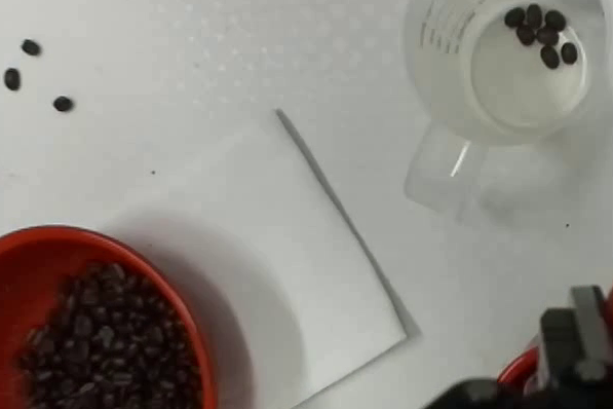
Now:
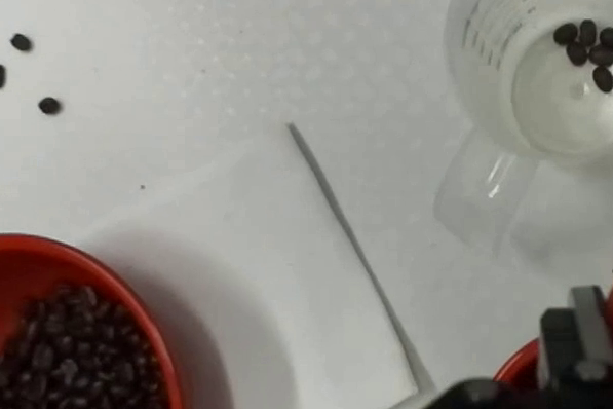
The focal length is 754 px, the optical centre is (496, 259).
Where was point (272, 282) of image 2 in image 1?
[274, 250]
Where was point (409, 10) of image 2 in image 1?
[375, 2]
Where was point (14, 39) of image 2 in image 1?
[24, 45]
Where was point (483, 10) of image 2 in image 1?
[436, 12]
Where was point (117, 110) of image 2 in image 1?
[123, 104]
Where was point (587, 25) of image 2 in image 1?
[533, 8]
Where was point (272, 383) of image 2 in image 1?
[282, 337]
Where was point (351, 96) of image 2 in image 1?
[330, 82]
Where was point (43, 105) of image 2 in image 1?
[57, 104]
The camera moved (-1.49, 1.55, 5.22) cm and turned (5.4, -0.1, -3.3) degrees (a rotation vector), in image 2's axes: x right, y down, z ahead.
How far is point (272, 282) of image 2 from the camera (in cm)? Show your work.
In image 1: (274, 250)
Lens distortion: small
Corrected for the turn = (274, 250) rotated by (-5.4, 0.1, 3.3) degrees = (274, 308)
Shift in y = 308 - 282 = 26 px
Pixels from centre = 308 - 259 = 49 px
Depth = (focal length * move down - pixels from centre * move ahead) / shift = (754 * 1.55 - 49 * 5.22) / 26 = (1168.7 - 255.78) / 26 = 912.92 / 26 = 35.1 cm
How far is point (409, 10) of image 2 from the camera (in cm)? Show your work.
In image 1: (375, 2)
Lens distortion: small
Corrected for the turn = (375, 2) rotated by (-5.4, 0.1, 3.3) degrees = (392, 73)
Shift in y = 73 - 10 = 63 px
Pixels from centre = 73 - 259 = -186 px
Depth = (focal length * move down - pixels from centre * move ahead) / shift = (754 * 1.55 - (-186) * 5.22) / 63 = (1168.7 - (-970.92)) / 63 = 2139.62 / 63 = 34.0 cm
